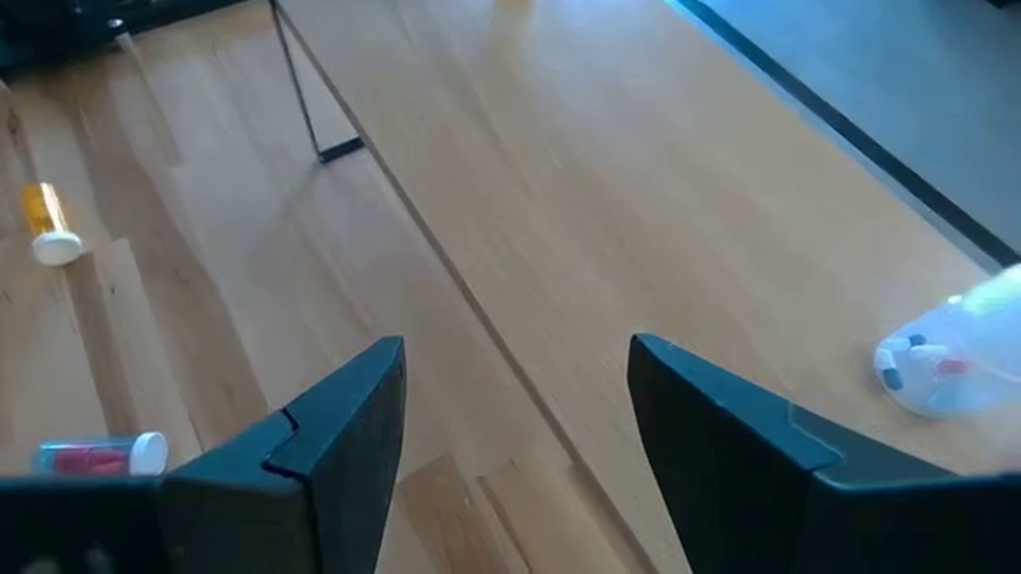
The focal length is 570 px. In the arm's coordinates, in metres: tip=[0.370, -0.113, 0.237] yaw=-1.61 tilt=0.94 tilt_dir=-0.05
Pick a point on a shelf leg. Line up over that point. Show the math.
Shelf leg: pixel (339, 150)
Going straight down, the gripper lands at: (486, 535)
Error right in the image ~ -0.113 m
Error up in the image ~ 0.275 m
Image right, in the arm's axes = (cos(yaw), sin(yaw)) = (cos(-1.61), sin(-1.61)) = (-0.039, -0.999)
Image up, in the arm's axes = (-sin(yaw), cos(yaw)) = (0.999, -0.039)
Move = error right * image right + error up * image up = -0.113 * (-0.039, -0.999) + 0.275 * (0.999, -0.039) = (0.279, 0.102) m
Goal = tip + move = (0.370, -0.113) + (0.279, 0.102) = (0.649, -0.011) m
Length of the move = sqrt(0.279**2 + 0.102**2) = 0.297 m
Lined up before moving (within 0.02 m)? 0.297 >= 0.02, so no
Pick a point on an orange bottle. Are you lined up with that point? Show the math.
Orange bottle: pixel (47, 224)
Going straight down, the gripper lands at: (486, 535)
Error right in the image ~ -0.296 m
Error up in the image ~ 0.185 m
Image right, in the arm's axes = (cos(yaw), sin(yaw)) = (cos(-1.61), sin(-1.61)) = (-0.039, -0.999)
Image up, in the arm's axes = (-sin(yaw), cos(yaw)) = (0.999, -0.039)
Move = error right * image right + error up * image up = -0.296 * (-0.039, -0.999) + 0.185 * (0.999, -0.039) = (0.196, 0.288) m
Goal = tip + move = (0.370, -0.113) + (0.196, 0.288) = (0.566, 0.175) m
Length of the move = sqrt(0.196**2 + 0.288**2) = 0.348 m
Lined up (within 0.02 m)? 0.348 >= 0.02, so no
